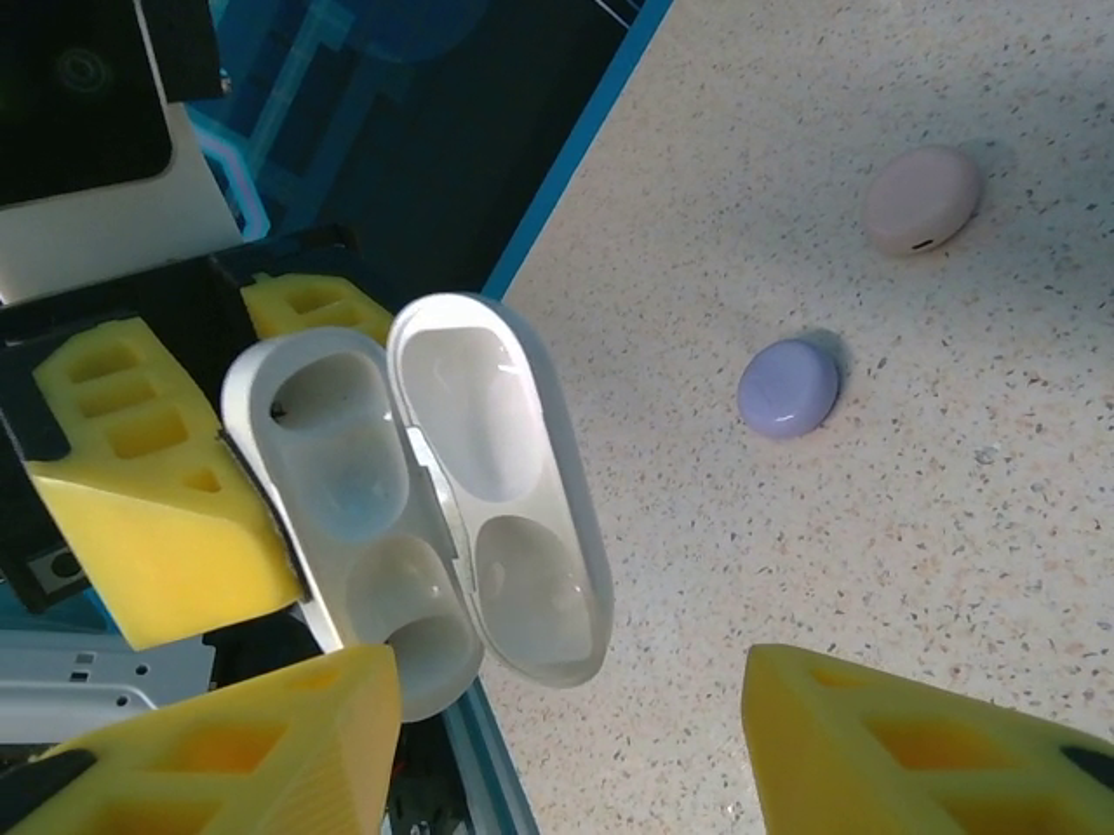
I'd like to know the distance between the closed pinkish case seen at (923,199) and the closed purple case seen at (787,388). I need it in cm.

I get 9.8 cm.

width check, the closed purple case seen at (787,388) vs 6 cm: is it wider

No

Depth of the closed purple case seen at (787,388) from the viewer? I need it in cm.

Close to 31.2 cm.

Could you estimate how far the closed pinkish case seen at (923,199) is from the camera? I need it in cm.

Close to 29.1 cm.

